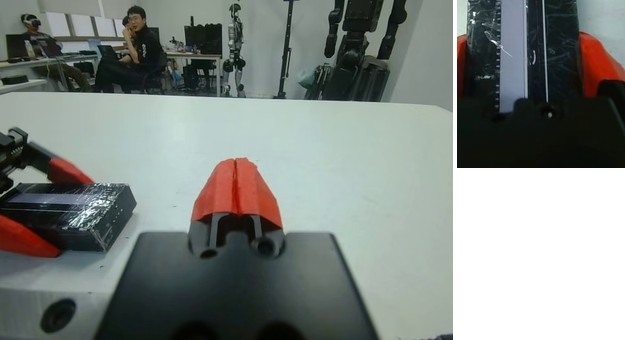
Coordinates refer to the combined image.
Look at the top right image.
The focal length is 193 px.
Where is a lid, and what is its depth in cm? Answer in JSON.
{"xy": [523, 17], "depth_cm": 10.6}
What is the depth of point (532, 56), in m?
0.101
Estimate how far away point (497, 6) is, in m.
0.109
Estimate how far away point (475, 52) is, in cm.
10.4
